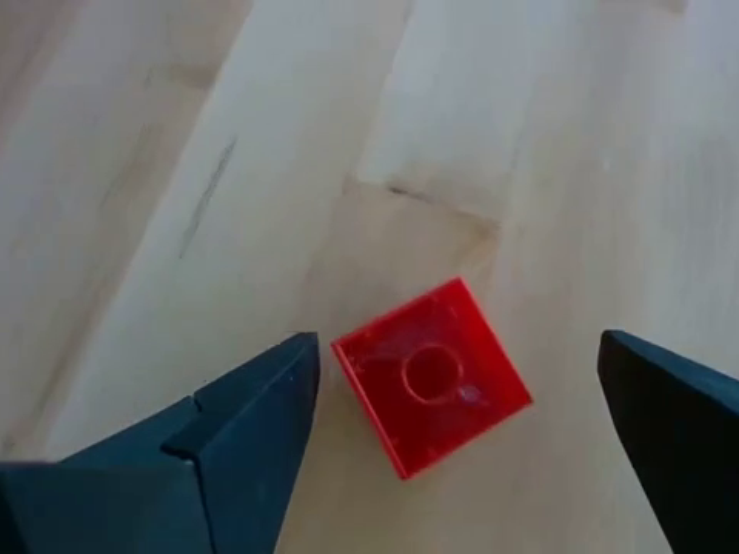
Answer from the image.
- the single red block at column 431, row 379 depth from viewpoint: 4.2 inches.
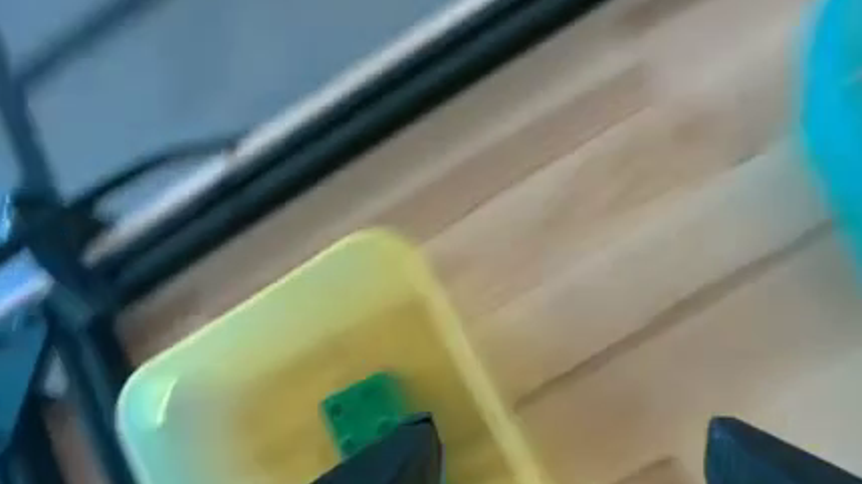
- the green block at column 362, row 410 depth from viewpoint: 10.4 inches.
